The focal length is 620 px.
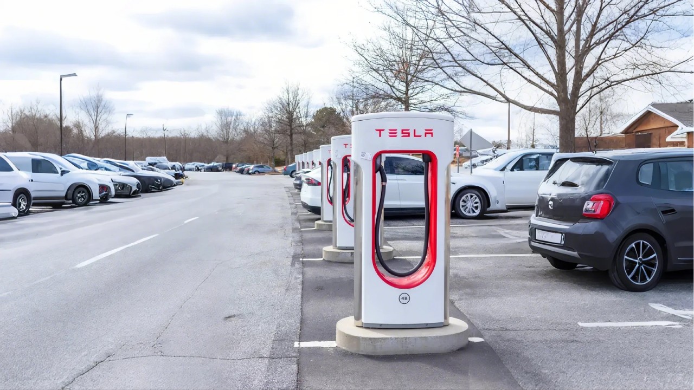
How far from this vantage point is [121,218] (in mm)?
16312

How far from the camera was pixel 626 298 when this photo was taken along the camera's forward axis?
21.6ft

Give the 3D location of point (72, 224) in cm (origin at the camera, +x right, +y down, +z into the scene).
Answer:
(-646, 70, 1472)

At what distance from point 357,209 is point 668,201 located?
3.96 meters

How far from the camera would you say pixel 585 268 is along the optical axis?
27.3 ft

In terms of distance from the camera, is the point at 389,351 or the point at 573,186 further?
the point at 573,186

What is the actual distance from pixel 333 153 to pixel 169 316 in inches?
175

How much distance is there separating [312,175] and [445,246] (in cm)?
1055

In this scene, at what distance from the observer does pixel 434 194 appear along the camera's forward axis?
4980 mm

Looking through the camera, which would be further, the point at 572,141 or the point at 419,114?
the point at 572,141

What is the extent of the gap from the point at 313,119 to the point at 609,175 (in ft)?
197

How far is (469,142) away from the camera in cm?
2145

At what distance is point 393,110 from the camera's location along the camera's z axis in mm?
29828

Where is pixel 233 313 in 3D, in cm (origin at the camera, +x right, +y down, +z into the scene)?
(-109, 115, 605)

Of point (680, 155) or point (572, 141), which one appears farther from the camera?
point (572, 141)

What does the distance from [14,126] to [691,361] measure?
244 feet

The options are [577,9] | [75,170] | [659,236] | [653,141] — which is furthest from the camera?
[653,141]

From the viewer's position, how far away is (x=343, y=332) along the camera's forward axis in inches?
192

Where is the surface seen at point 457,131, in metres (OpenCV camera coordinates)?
(5.89, -3.38, 33.16)

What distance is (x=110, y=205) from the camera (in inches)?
871

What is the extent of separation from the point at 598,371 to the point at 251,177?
55.5m

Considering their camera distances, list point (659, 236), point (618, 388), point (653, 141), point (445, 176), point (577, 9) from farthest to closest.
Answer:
point (653, 141)
point (577, 9)
point (659, 236)
point (445, 176)
point (618, 388)

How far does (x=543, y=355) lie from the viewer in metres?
4.71
